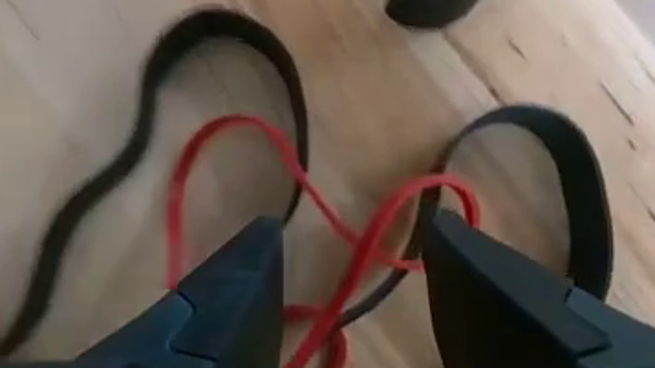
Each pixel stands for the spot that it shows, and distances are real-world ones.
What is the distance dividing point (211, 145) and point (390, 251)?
0.160 ft

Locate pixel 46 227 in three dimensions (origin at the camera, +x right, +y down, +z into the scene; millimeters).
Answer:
(-63, 10, 131)

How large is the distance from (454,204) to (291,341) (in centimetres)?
5.0

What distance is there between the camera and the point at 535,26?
155mm

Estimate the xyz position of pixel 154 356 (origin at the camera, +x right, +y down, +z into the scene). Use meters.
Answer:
(-0.017, 0.017, 0.059)

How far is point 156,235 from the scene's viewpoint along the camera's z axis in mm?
134

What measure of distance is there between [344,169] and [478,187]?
3.3cm

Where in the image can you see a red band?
[357,270]

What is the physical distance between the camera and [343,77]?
0.476ft

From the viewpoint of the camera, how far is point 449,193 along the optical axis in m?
0.144

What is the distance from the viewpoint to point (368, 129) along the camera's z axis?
145 mm

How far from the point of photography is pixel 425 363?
140 mm

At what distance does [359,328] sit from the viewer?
0.456 ft

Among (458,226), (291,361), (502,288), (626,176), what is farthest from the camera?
(626,176)

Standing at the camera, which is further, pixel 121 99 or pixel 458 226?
pixel 121 99

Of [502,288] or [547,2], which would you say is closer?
[502,288]

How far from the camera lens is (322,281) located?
13.9 centimetres

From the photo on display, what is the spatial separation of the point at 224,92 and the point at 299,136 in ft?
0.068
